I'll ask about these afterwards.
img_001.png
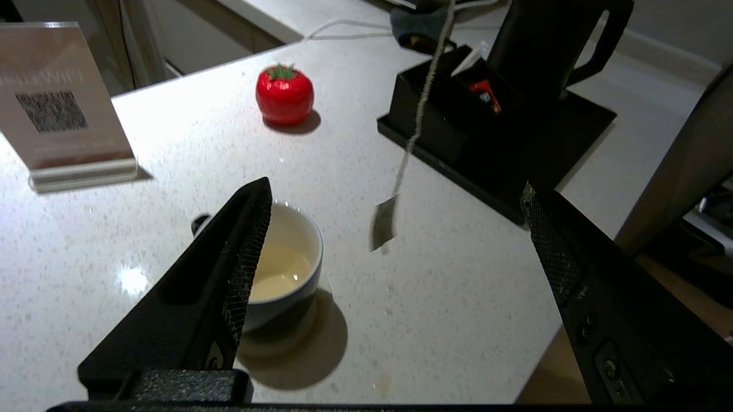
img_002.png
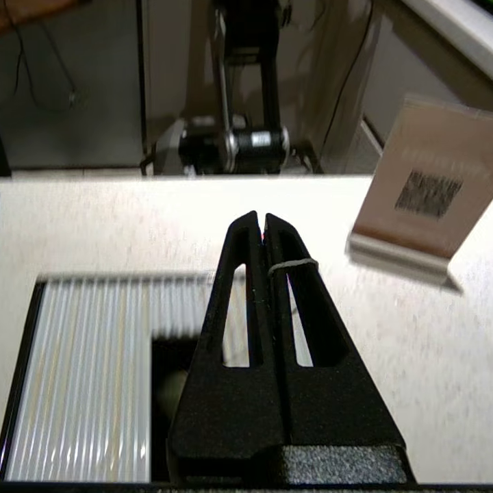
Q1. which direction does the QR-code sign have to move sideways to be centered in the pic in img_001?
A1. Right.

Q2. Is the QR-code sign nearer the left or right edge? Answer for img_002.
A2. Right.

